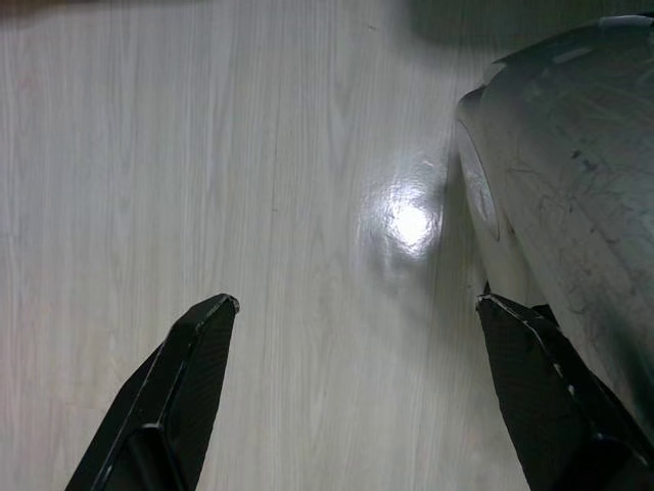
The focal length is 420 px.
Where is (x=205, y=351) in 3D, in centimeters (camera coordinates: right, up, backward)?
(-2.5, -2.2, -8.5)

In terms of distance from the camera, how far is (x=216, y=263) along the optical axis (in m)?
0.418

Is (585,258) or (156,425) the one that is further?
(585,258)

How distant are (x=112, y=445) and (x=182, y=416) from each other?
0.012 metres

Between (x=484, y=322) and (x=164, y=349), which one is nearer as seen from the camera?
(x=164, y=349)

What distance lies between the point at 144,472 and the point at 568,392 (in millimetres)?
72

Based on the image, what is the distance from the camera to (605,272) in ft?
0.292

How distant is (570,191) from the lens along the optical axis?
0.105 meters

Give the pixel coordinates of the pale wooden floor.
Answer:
(254, 153)

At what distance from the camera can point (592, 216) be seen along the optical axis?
96 mm

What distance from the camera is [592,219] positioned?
0.313 ft

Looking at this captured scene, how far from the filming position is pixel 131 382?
7.4 cm

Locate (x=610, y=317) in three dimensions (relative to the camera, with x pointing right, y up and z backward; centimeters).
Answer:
(5.8, -1.5, -8.6)

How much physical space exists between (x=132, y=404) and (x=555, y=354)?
0.250 feet

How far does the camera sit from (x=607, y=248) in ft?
0.291

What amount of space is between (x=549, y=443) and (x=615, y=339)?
0.025 m

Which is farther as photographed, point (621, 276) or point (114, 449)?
point (621, 276)

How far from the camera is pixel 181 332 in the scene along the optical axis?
0.084 meters
